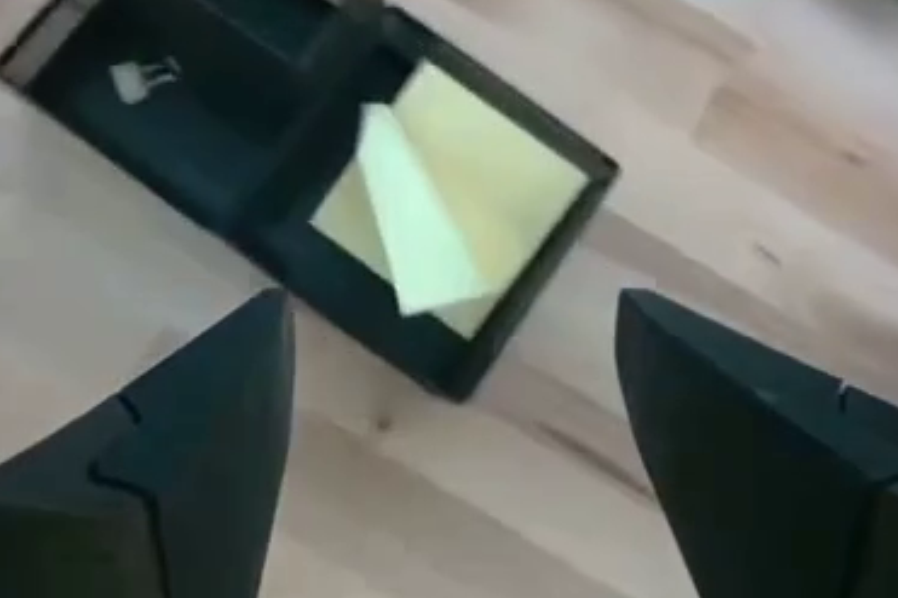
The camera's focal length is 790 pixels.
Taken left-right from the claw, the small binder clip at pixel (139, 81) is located one hundred seventeen millimetres to the left.
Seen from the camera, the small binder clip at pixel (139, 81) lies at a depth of three hundred twenty-one millimetres.
